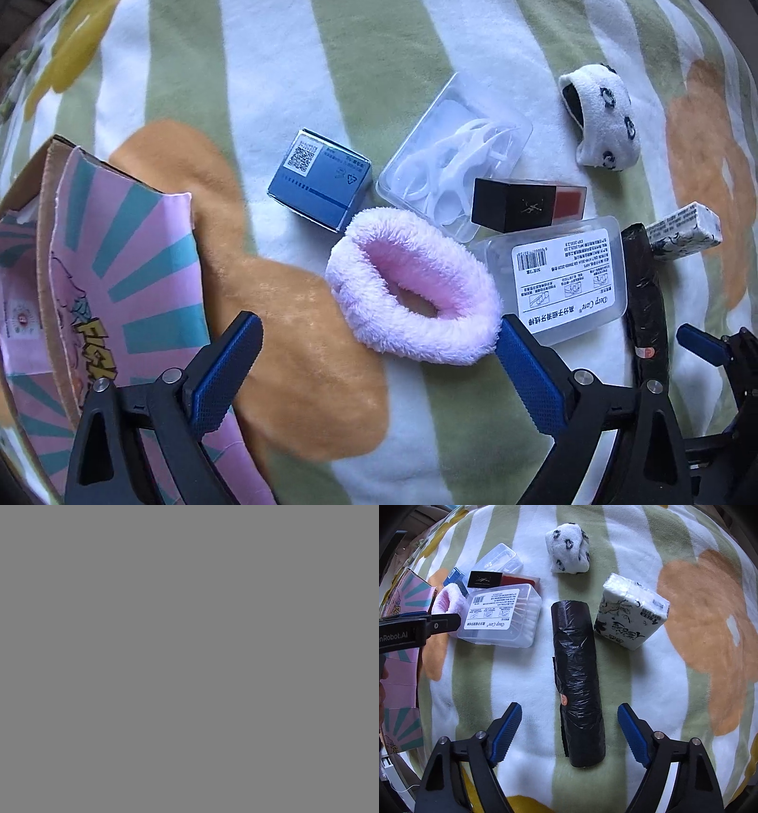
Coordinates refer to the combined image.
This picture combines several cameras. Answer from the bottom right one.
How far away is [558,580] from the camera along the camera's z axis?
14.2 cm

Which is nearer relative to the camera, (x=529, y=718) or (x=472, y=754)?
(x=472, y=754)

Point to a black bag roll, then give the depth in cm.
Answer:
(578,680), 11.3 cm

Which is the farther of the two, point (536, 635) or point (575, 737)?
point (536, 635)

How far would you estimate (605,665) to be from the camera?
13.2 cm

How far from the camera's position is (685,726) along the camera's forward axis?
11.1cm

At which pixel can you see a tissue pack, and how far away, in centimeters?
[631, 611], 8.4 centimeters

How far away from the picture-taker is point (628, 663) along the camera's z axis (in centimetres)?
13.0

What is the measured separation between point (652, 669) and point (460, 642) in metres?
0.23

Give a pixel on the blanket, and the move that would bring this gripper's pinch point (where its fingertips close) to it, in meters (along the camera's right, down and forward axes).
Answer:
(687,623), offset (0.135, -0.086, -0.009)

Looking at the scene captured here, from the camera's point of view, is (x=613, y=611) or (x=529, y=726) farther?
(x=529, y=726)

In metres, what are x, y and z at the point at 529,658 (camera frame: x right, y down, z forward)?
(-0.039, -0.008, 0.139)

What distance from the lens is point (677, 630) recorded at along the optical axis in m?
0.12

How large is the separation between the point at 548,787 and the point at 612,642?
162 mm

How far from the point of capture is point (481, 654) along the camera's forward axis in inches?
5.73

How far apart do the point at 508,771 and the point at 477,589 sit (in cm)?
21.0

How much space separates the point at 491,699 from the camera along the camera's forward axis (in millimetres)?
141

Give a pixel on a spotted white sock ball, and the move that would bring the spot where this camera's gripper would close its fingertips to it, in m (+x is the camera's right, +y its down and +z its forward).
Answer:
(568, 550), offset (-0.001, -0.149, -0.022)

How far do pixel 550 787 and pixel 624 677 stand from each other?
136 millimetres

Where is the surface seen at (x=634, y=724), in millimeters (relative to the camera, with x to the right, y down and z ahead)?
(44, 38, 83)

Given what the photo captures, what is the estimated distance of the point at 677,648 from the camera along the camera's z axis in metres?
0.12
